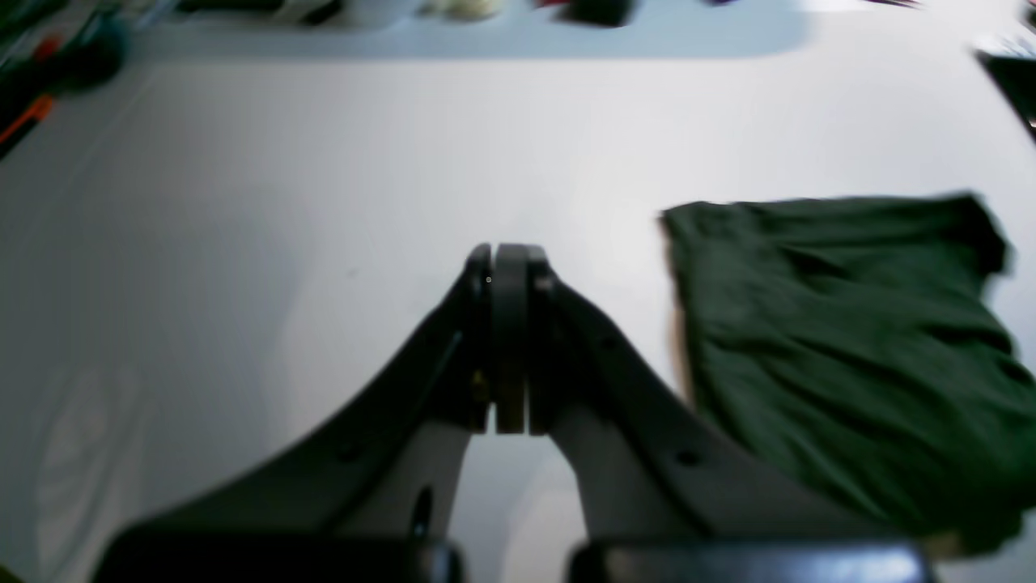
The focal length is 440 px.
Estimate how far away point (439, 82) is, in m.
0.475
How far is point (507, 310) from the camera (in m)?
0.093
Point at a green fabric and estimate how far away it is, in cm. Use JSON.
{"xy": [861, 379], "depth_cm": 27.9}
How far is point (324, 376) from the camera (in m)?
0.317
